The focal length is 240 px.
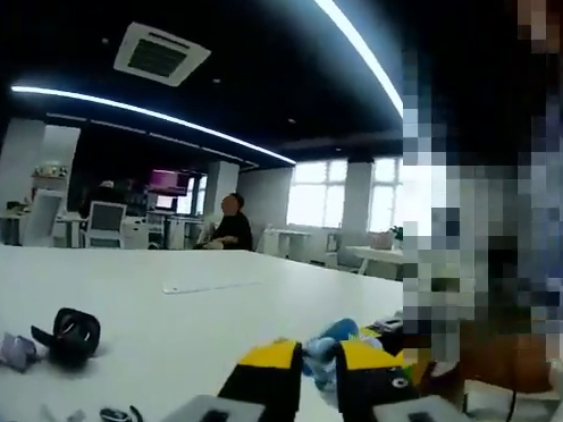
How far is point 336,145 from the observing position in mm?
4460

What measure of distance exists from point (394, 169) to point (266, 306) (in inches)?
176.79

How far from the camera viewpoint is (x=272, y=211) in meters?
5.877

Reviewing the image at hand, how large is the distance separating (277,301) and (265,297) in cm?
3.9

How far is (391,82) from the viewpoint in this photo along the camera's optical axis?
6.915 feet

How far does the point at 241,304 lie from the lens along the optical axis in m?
0.491

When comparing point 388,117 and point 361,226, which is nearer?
point 388,117

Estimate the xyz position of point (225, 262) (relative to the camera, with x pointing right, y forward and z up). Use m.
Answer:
(-0.232, 0.944, -0.205)

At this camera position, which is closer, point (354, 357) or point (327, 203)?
point (354, 357)

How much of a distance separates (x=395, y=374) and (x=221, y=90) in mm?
3446

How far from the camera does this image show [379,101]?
280.7cm

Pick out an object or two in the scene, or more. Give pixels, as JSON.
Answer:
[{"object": "black case", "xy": [72, 335]}]

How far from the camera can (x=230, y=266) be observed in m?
0.896

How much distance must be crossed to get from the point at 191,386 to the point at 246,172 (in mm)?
6627

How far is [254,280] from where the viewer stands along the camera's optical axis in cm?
70.8

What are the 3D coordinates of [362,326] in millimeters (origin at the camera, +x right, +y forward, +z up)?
(152, 407, -223)

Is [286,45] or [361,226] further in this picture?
[361,226]

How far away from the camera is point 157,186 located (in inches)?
118.81
